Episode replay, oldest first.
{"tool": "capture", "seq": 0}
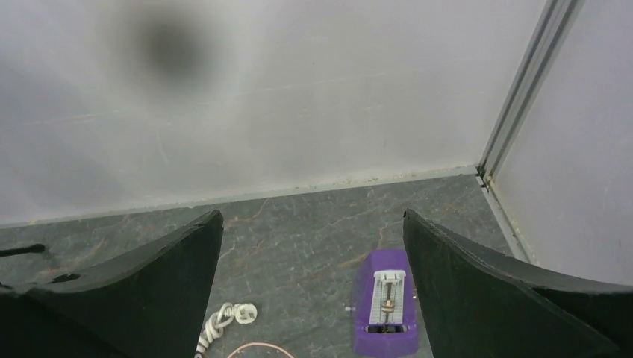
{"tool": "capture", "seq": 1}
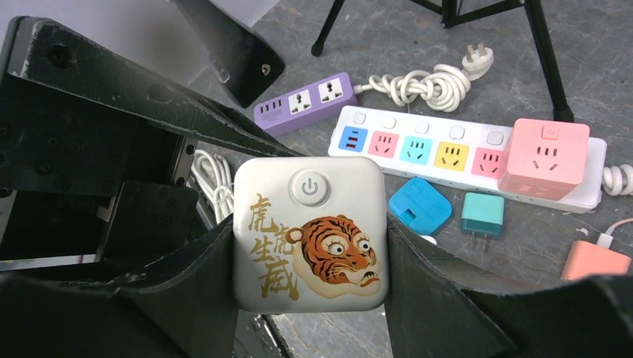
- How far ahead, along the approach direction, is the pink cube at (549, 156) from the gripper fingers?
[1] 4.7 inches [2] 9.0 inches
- [1]
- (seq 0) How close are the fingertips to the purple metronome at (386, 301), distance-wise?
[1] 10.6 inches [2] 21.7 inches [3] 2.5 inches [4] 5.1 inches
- [1]
